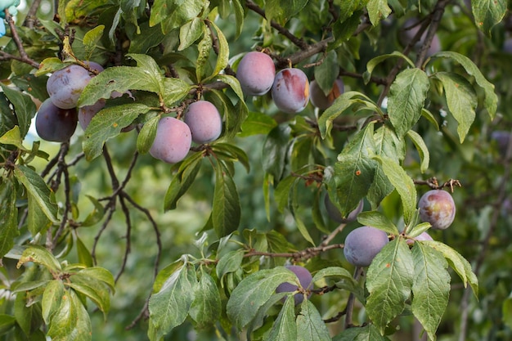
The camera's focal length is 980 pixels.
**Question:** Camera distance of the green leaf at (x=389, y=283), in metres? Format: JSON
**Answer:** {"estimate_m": 0.825}

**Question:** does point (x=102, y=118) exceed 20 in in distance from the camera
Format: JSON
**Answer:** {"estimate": true}

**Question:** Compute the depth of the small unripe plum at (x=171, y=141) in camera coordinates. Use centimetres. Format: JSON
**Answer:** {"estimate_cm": 86.8}

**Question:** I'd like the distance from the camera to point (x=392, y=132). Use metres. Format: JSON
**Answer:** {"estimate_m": 0.929}

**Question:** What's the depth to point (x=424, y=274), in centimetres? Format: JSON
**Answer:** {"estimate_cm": 82.9}

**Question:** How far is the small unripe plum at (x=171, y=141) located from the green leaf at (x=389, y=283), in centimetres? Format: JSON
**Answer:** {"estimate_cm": 22.8}

